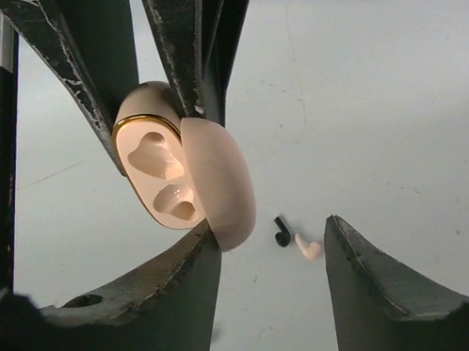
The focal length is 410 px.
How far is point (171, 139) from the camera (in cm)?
12.2
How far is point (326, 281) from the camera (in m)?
0.405
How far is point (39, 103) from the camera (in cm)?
43.7
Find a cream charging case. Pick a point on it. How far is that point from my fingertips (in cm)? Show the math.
Where the fingertips would meet: at (273, 224), depth ≈ 14.9 cm
Cream charging case: at (181, 156), depth ≈ 12.4 cm
Forward = object depth - fingertip depth = 12.4 - 14.9 = -2.5 cm
Right of the fingertips ≈ -2.8 cm
Down from the fingertips ≈ -2.4 cm
Distance = √(forward² + right² + down²) = √((-2.5)² + (-2.8)² + (-2.4)²) = 4.5 cm
